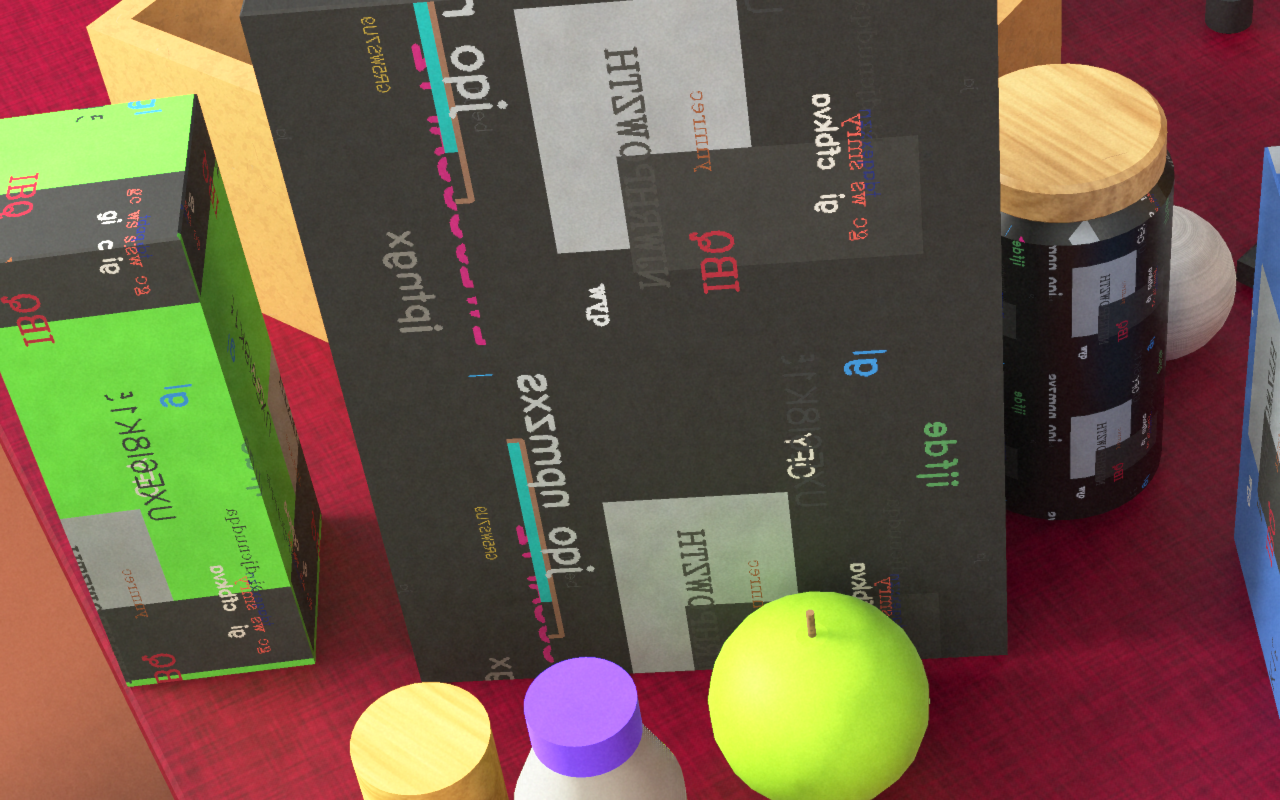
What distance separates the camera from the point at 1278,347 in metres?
0.718

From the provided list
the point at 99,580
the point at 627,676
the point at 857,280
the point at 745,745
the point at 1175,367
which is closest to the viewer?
the point at 627,676

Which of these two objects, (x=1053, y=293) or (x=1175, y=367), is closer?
(x=1053, y=293)

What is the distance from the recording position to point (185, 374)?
2.423ft

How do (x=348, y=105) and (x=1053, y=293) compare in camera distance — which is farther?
(x=1053, y=293)

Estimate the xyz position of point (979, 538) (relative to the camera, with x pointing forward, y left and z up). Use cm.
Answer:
(76.3, -10.6, -4.3)

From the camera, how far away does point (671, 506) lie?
75.8 centimetres

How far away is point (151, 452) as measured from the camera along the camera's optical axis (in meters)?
0.760

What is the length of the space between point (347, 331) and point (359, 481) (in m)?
0.192

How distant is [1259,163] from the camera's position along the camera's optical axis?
967 millimetres

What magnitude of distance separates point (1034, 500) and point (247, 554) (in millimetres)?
264

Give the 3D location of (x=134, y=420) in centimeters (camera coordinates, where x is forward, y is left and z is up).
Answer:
(75.0, 15.5, -0.6)

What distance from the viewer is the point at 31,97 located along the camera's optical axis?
1.096m

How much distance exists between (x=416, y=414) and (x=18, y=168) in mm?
141

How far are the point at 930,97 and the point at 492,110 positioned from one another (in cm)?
11.6

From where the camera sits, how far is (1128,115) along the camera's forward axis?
2.494ft

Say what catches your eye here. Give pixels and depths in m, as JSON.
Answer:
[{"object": "box", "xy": [155, 391], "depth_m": 0.743}]

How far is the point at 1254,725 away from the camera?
30.34 inches
